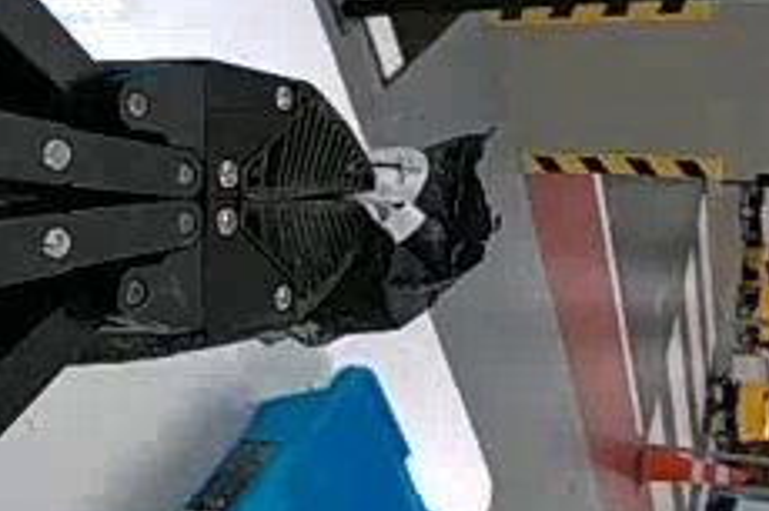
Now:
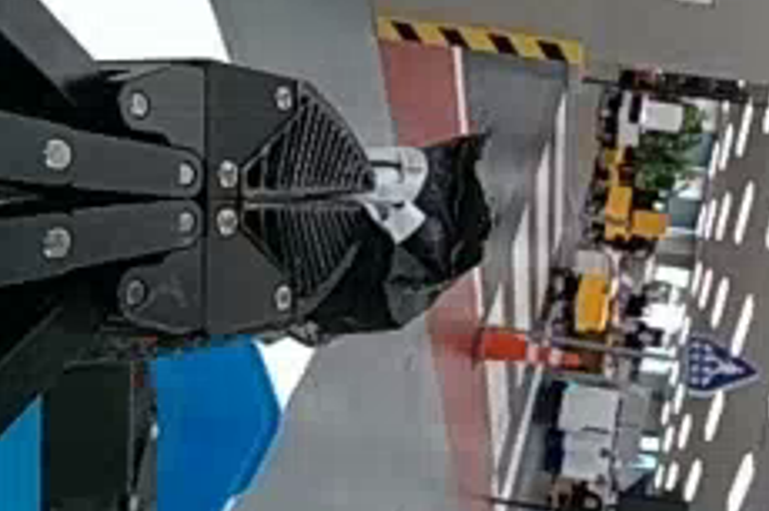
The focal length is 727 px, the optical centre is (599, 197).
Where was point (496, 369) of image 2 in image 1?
[661, 491]
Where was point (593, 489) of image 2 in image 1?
out of view
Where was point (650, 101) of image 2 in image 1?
out of view
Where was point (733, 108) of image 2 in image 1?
out of view
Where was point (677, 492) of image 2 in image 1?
out of view
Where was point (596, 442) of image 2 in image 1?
out of view
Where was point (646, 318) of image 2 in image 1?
out of view
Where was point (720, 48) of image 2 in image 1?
out of view
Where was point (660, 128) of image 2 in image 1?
out of view
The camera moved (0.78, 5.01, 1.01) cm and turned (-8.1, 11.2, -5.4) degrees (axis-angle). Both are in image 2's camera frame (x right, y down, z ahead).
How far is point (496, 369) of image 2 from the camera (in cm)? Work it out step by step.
Match in image 1: (661, 491)
Lens distortion: small
Corrected for the turn = (661, 491) rotated by (8.1, -11.2, 5.4) degrees = (497, 376)
Shift in y = 376 - 369 = 7 px, too small to triangulate
Depth by eye: about 574.6 cm
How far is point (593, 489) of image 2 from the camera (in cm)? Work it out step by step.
Match in image 1: out of view, so can't triangulate
Depth by eye: about 774.4 cm
